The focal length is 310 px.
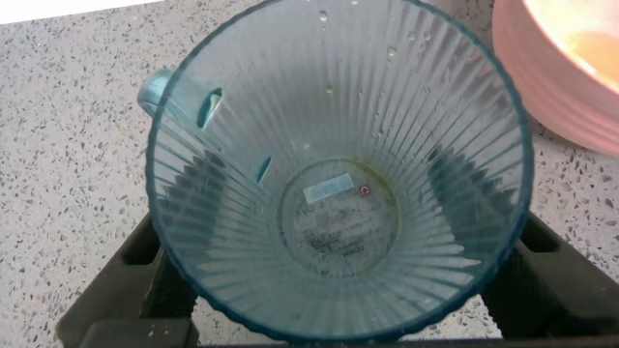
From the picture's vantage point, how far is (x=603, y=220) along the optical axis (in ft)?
0.50

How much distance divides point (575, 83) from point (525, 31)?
0.03 meters

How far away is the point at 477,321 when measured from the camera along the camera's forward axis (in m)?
0.15

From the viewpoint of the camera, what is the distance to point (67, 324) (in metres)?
0.06

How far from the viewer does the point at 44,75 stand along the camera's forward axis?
228mm

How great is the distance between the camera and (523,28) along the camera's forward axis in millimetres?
119

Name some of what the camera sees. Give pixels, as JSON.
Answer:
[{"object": "cup", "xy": [338, 106]}]

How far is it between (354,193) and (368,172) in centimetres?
1.3

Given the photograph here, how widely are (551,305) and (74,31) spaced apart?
318 millimetres

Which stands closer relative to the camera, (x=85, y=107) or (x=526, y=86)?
(x=526, y=86)

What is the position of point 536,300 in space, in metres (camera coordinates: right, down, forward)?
(0.054, 0.029, 0.072)

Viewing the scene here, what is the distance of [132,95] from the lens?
0.21 meters

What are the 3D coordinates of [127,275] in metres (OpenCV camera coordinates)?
(-0.041, 0.024, 0.072)

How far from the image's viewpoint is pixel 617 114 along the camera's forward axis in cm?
10.6

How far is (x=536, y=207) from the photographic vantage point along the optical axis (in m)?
0.16

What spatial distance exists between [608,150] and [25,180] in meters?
0.32

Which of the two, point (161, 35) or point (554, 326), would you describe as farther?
point (161, 35)

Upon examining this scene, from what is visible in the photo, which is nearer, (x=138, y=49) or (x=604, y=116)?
(x=604, y=116)
